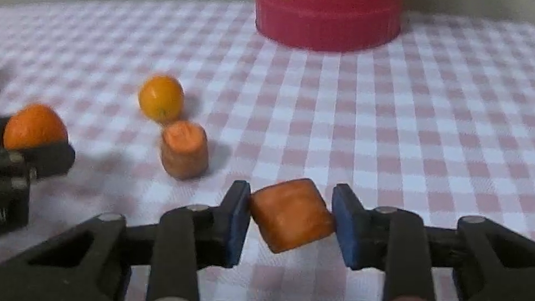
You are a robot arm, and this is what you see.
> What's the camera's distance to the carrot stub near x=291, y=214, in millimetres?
Close to 128 mm.
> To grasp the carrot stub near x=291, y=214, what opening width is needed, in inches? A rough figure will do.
About 1 in, judging by the image.
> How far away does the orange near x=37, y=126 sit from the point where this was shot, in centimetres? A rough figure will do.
Approximately 18 cm.
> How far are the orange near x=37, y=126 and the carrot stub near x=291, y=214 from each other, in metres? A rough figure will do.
~0.15 m
